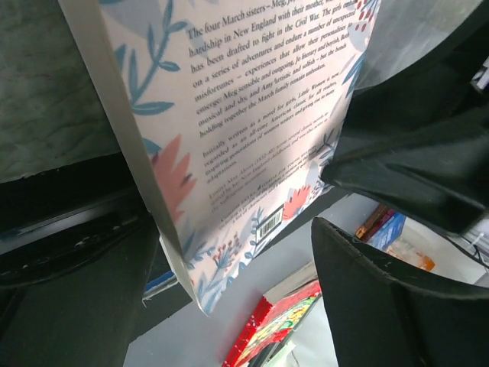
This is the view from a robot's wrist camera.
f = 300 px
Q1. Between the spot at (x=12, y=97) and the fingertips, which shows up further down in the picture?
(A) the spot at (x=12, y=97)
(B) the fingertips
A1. (B) the fingertips

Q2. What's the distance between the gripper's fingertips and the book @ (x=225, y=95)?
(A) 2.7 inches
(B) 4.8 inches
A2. (A) 2.7 inches

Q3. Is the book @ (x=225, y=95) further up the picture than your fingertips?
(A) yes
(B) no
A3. (A) yes

